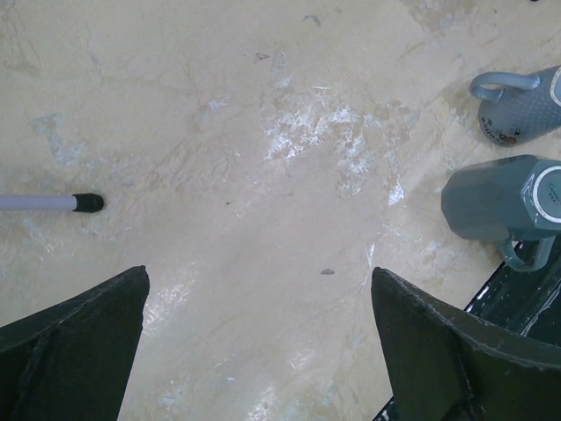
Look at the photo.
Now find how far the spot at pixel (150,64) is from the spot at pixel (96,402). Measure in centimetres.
36.1 cm.
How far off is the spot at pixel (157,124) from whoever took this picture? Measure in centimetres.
38.7 cm.
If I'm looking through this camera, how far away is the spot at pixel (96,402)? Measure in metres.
0.103 m.
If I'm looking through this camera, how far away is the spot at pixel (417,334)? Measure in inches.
3.9 in.
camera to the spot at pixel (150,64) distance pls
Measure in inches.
15.3 in.
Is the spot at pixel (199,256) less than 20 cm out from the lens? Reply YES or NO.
NO.
